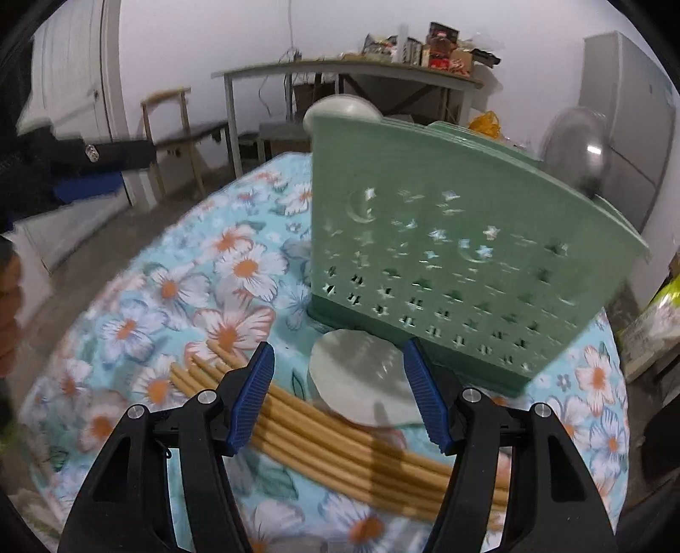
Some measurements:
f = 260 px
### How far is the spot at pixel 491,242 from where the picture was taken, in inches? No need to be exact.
4 inches.

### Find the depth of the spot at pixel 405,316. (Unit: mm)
158 millimeters.

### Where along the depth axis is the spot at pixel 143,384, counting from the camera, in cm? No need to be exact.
14 centimeters.

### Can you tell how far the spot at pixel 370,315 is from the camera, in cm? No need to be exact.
17 centimeters.

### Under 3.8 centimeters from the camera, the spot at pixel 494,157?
No.

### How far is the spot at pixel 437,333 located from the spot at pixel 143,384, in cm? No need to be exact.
21 centimeters.

